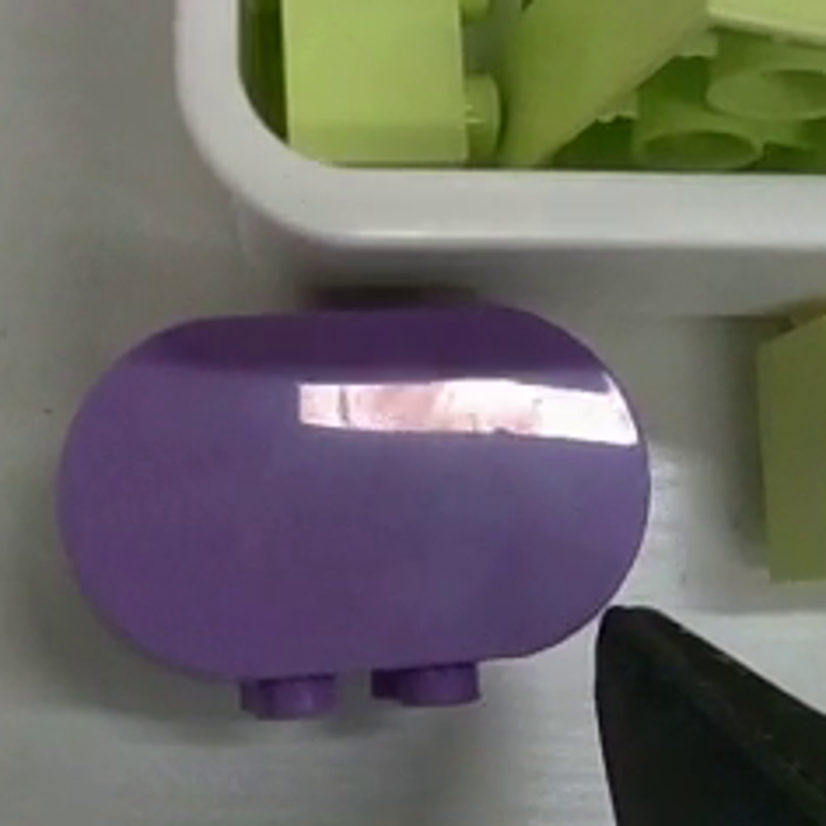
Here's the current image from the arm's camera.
Whats the length of the purple rounded brick
Report lengths in m. Format: JSON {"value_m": 0.061}
Judging by the image, how wide do you think the purple rounded brick is, in m? Format: JSON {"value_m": 0.037}
please estimate depth for the purple rounded brick
Report lengths in m. Format: JSON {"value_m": 0.141}
